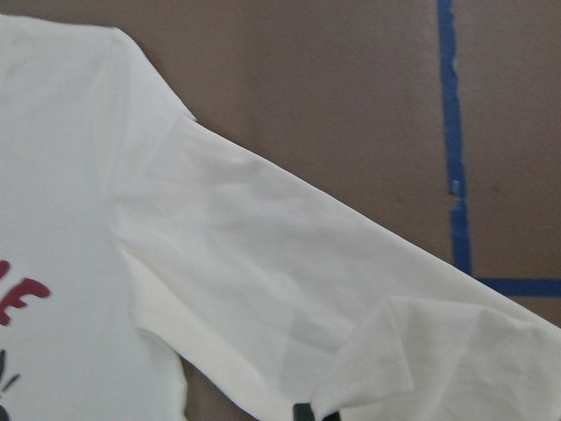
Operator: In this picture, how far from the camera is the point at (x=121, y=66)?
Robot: 0.324 metres.
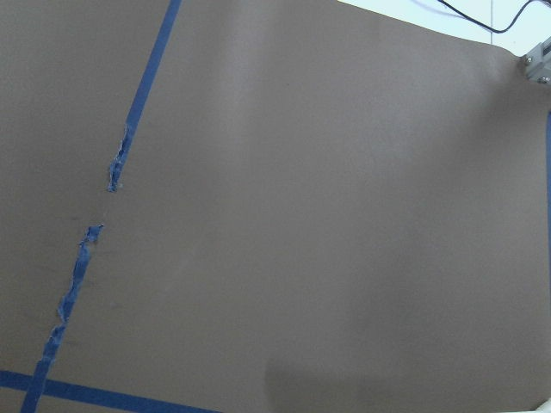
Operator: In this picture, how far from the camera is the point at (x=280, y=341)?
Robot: 0.303 metres.
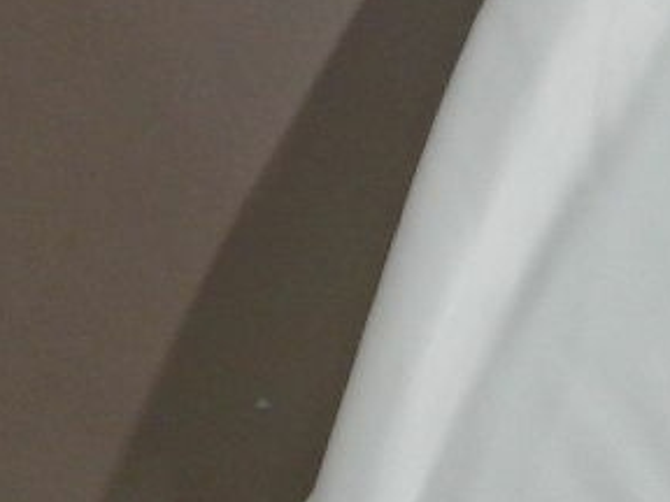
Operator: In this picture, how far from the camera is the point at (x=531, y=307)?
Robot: 0.184 metres.
